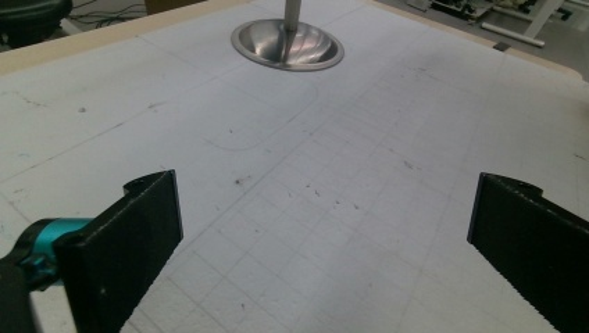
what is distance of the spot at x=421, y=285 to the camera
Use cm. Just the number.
18.6
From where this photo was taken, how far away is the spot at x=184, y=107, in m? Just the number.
0.277
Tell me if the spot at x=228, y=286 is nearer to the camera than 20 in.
yes
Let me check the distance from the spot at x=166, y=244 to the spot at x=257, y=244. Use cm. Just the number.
10.9
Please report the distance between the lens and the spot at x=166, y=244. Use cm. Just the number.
8.4
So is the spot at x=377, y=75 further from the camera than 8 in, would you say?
yes
